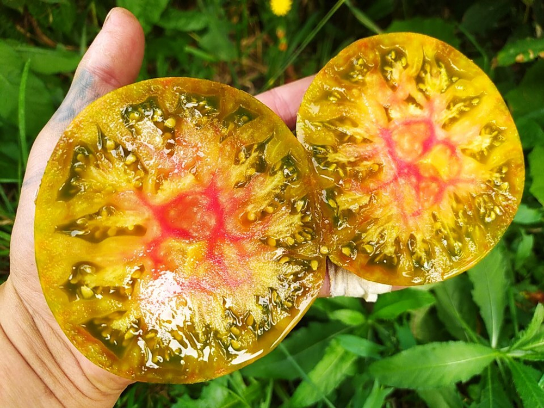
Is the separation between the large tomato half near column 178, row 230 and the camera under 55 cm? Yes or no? yes
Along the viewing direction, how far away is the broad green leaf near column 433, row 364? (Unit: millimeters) I'd say 317 mm.
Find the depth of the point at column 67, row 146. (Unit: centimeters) I'd say 27.9 cm.
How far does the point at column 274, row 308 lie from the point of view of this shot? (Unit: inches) I'd estimate 11.4 in.
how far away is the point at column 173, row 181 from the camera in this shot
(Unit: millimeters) 284 mm, roughly.
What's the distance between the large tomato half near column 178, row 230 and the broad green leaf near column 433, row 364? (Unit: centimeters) approx 14.4 cm
